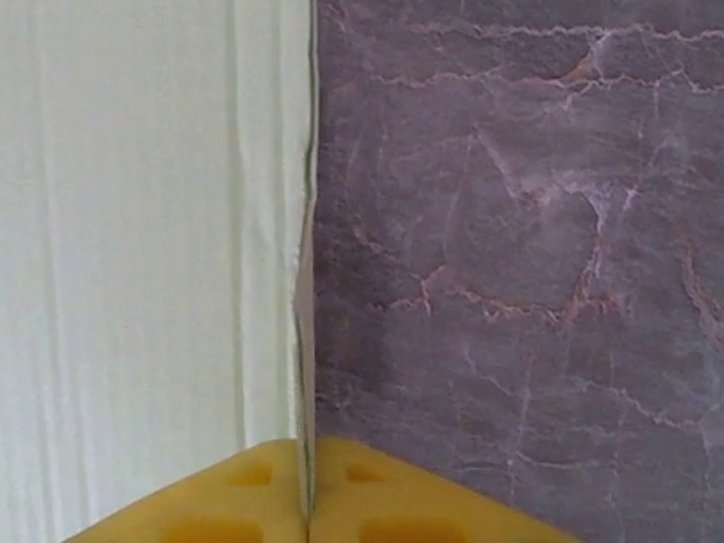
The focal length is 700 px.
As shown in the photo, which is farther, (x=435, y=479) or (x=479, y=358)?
(x=479, y=358)

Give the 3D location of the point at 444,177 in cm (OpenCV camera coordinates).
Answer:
(1.6, -1.9, 14.0)

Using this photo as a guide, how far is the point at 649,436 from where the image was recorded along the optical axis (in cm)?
15.9

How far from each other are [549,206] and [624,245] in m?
0.019

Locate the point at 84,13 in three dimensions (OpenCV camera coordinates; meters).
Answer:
(-0.051, -0.048, 0.122)

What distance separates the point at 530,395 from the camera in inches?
6.01

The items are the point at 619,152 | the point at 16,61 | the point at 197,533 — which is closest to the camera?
the point at 197,533

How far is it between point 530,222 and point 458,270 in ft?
0.058

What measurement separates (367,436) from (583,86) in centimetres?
8.4

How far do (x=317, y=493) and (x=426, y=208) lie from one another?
76mm

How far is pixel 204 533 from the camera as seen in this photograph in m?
0.073

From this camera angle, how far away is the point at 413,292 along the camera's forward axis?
0.144 m

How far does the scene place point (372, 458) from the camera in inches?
3.40

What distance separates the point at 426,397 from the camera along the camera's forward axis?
0.149 meters

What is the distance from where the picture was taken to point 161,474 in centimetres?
14.1

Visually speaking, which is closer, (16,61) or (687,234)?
(16,61)

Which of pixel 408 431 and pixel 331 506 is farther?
pixel 408 431

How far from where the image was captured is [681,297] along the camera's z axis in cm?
15.3

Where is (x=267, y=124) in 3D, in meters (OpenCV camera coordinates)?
(-0.018, -0.028, 0.131)

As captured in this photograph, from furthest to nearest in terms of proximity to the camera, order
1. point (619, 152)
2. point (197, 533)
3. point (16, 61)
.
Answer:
point (619, 152) > point (16, 61) > point (197, 533)

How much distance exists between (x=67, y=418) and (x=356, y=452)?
0.251 ft

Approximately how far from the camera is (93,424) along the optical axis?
0.138 m

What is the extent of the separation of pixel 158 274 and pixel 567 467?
96mm
